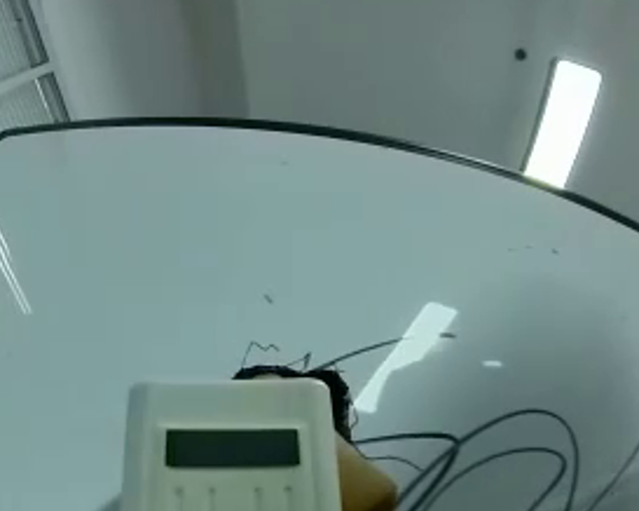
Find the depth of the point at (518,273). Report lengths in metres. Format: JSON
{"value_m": 0.239}
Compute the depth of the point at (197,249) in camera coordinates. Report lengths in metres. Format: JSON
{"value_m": 0.202}
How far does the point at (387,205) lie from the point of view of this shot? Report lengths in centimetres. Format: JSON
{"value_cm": 27.3}
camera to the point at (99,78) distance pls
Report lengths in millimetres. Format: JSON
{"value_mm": 1119}
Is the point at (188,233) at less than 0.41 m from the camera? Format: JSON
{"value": true}
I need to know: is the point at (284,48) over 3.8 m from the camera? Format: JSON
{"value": false}
